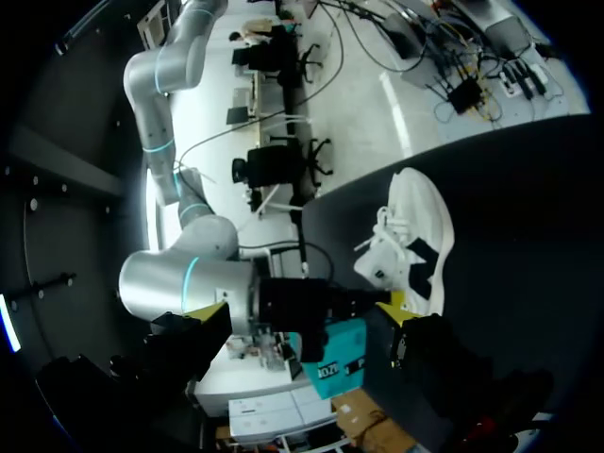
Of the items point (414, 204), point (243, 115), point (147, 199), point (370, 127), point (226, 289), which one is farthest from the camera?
point (243, 115)

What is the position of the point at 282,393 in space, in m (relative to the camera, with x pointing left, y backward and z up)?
(0.360, -2.573, -2.743)

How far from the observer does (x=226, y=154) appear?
2954 millimetres

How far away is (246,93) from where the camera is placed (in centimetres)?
301.4

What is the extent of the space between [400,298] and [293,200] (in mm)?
2964

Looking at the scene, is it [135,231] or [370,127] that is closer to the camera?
[370,127]

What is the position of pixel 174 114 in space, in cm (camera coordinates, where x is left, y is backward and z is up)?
(237.9, -260.9, 216.2)

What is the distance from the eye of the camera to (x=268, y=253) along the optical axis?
283.4cm

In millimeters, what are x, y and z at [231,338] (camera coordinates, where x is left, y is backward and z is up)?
(1279, -3019, -1883)

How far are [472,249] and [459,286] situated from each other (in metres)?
0.064

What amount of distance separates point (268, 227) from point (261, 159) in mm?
1397

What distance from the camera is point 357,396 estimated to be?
157.9 cm

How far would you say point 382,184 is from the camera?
0.400 meters

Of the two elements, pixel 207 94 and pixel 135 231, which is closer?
pixel 135 231

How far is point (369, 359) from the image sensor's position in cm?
49.5

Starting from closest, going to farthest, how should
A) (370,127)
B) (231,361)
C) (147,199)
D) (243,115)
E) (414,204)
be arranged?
(414,204) → (370,127) → (147,199) → (243,115) → (231,361)

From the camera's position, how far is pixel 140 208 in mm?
2270

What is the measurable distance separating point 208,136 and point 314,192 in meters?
2.100

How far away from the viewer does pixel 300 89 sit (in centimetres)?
269.9

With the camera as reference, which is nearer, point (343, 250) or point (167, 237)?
point (343, 250)

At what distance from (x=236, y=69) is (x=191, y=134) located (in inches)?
69.15

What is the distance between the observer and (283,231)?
3224 mm

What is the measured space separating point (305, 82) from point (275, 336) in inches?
163.39
